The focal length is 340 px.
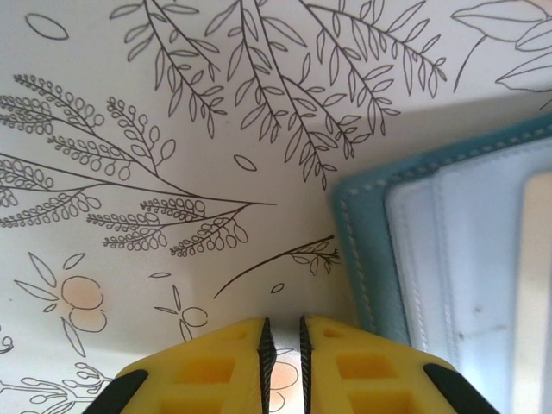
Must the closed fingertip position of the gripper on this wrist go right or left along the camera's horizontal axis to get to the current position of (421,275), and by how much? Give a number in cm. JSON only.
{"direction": "right", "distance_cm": 3.2}

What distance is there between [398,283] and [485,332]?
32mm

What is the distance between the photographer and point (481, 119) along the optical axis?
0.07 m

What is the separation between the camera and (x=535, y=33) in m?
0.07

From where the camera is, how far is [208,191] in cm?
7.9

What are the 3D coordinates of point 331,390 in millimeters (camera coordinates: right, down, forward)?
(9, 31, 56)

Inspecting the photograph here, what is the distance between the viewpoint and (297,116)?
0.242ft

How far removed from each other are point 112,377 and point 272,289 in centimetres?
5.4

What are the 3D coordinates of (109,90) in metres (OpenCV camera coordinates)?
(-0.036, -0.025, 0.070)

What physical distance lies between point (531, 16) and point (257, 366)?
0.09 meters

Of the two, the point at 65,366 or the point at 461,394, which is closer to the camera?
the point at 461,394

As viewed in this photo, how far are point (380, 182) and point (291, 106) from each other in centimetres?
2.6

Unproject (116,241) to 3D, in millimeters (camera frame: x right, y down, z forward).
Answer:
(-40, 8, 82)

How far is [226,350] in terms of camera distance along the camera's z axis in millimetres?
70

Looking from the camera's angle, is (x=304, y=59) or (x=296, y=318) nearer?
(x=304, y=59)

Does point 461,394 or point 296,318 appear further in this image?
point 296,318

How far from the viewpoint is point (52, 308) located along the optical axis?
0.287 feet

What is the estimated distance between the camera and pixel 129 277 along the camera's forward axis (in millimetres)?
85

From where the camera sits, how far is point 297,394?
101 mm

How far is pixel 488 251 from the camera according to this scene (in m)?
0.08

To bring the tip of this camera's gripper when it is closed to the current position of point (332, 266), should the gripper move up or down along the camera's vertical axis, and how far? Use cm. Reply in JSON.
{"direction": "up", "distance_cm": 1.9}

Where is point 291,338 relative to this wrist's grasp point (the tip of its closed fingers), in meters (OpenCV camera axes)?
(0.002, 0.002, 0.000)

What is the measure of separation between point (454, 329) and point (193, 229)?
72 millimetres

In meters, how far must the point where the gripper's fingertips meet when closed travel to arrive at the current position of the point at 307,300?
0.01

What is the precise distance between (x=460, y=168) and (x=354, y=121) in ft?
0.08
